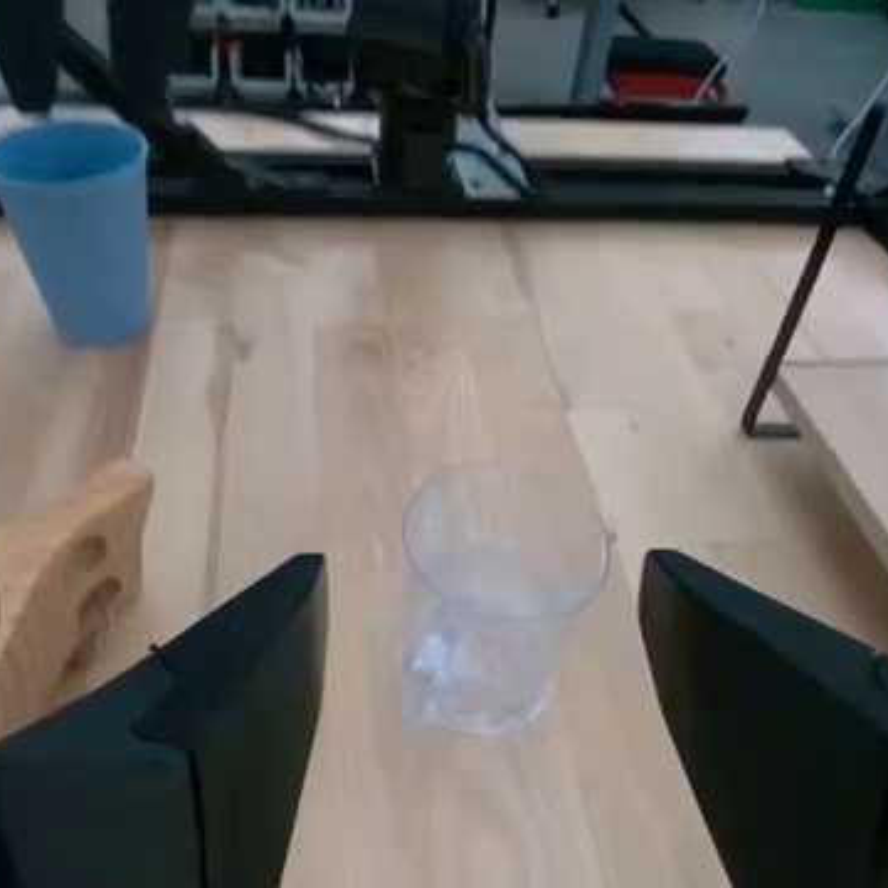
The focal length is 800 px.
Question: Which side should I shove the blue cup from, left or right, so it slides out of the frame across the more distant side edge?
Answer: left

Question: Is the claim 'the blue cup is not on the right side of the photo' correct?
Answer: yes

